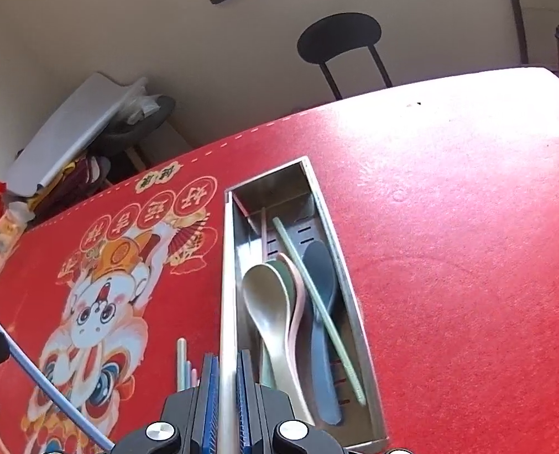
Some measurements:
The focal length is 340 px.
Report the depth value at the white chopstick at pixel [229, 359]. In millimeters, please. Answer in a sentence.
The range from the camera to the white chopstick at pixel [229, 359] is 116 millimetres.
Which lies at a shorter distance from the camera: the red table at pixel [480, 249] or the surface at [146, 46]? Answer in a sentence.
Comparing the red table at pixel [480, 249] with the surface at [146, 46], the nearer to the camera is the red table at pixel [480, 249].
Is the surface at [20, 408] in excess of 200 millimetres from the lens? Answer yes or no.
yes
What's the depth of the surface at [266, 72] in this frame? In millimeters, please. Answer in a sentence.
Relative to the camera, the surface at [266, 72] sits at a depth of 1154 millimetres.
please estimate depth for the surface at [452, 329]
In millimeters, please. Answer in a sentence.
The z-distance from the camera to the surface at [452, 329] is 218 millimetres.
